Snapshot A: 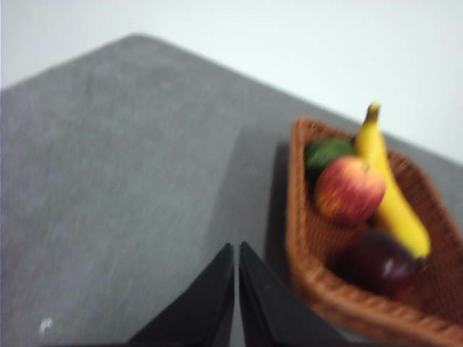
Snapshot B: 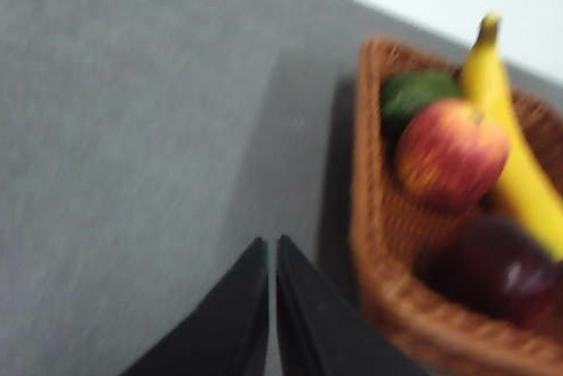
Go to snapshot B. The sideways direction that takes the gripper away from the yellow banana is left.
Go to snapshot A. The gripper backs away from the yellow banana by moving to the left.
